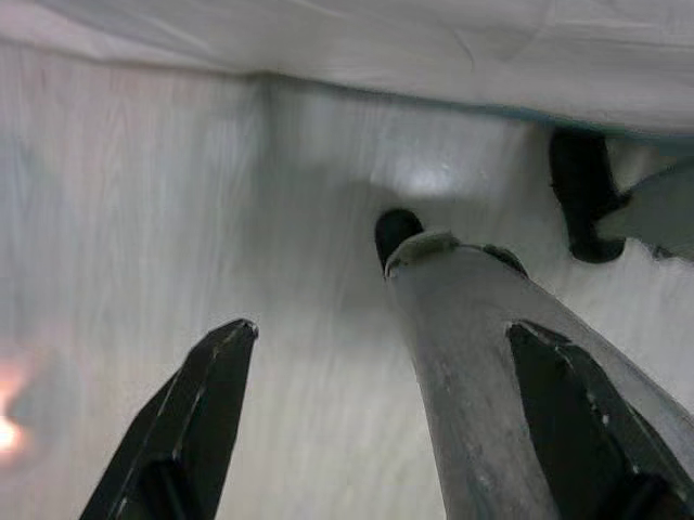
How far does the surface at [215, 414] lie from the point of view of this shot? About 8.4 cm
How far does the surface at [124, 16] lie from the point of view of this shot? About 33.7 cm
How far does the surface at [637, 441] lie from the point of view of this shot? About 7.1 cm
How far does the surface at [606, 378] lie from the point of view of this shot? About 8.4 cm
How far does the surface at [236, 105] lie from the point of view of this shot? About 58.9 cm
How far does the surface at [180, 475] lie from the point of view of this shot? About 6.9 cm
